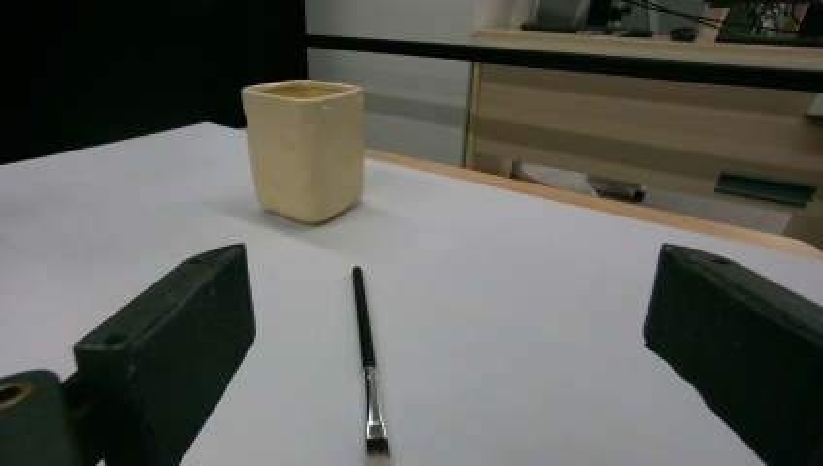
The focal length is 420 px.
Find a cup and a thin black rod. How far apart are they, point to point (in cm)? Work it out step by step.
Cup: at (303, 113), depth ≈ 32.1 cm
Thin black rod: at (367, 350), depth ≈ 23.1 cm
Gap across the image ≈ 16.6 cm
Depth gap = 32.1 - 23.1 = 9.0 cm
Straight-line distance = √(gap across the image² + depth gap²) = √(16.6² + 9.0²) = 18.9 cm
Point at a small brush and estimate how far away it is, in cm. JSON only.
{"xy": [375, 426], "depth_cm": 19.1}
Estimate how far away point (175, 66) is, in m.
1.11
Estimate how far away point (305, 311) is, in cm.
26.7
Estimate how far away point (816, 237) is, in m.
1.30
